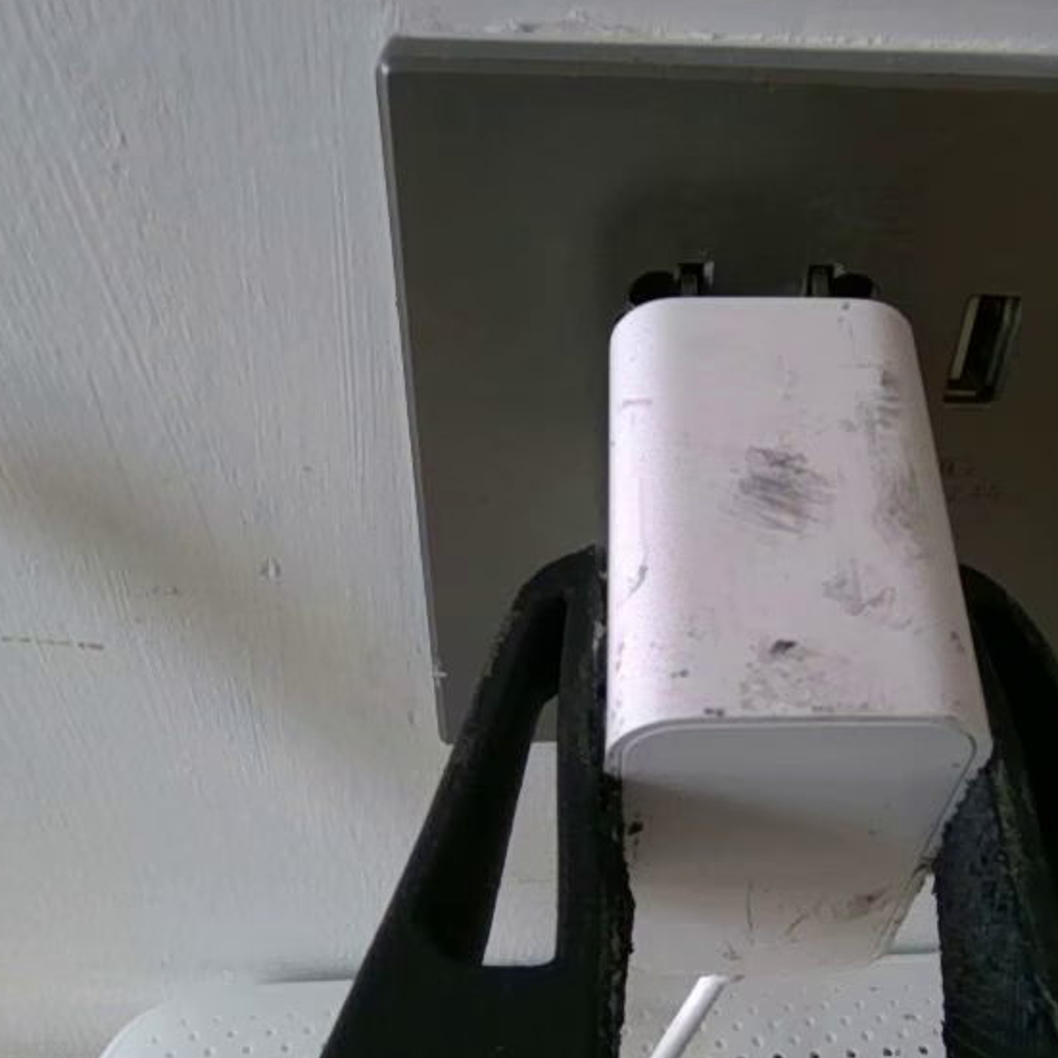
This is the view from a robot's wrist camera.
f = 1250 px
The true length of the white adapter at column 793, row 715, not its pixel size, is 2.6 in.
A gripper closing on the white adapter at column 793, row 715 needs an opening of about 1.1 in.
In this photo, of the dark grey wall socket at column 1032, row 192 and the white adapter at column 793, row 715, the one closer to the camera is the white adapter.
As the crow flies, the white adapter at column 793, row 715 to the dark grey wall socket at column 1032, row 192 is 2.4 in.
